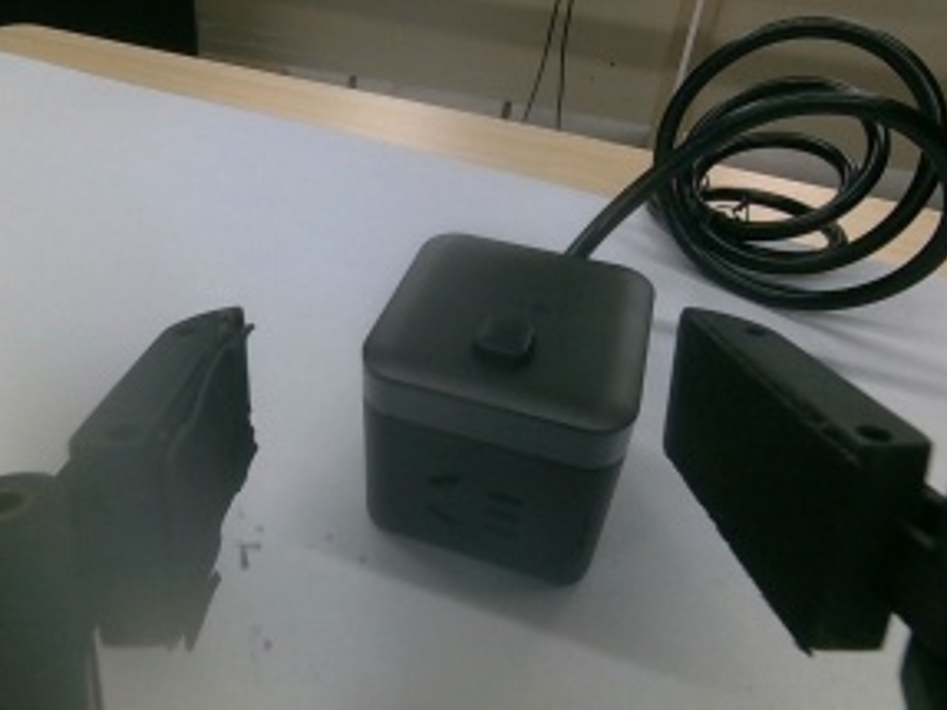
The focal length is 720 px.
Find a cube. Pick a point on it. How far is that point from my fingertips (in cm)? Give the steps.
Where the fingertips would meet: pixel (451, 368), depth ≈ 11.2 cm
Cube: pixel (513, 397), depth ≈ 14.5 cm
Forward = object depth - fingertip depth = 14.5 - 11.2 = 3.3 cm
Right of the fingertips ≈ 1.5 cm
Down from the fingertips ≈ 0.8 cm
Total distance = √(forward² + right² + down²) = √(3.3² + 1.5² + 0.8²) = 3.7 cm
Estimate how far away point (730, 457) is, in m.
0.084
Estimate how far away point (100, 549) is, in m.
0.075
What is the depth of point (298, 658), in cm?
16.0
